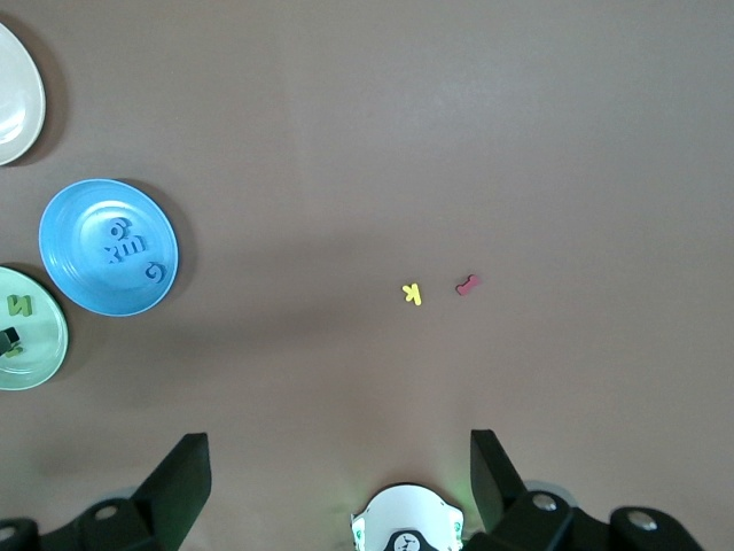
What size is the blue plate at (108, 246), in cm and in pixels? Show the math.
Actual size ~ 19.8 cm
Edge pixels: (57, 195), (160, 299)
Apparent size = sqrt((160 - 57)**2 + (299 - 195)**2) = 146 px
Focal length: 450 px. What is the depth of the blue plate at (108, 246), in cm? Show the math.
Depth = focal length * actual size / apparent size = 450 * 19.8 / 146 = 61.0 cm
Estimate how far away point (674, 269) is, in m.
0.639
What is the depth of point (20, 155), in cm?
59.9
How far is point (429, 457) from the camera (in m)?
0.730
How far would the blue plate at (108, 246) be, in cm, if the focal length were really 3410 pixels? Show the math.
Depth = focal length * actual size / apparent size = 3410 * 19.8 / 146 = 462.5 cm
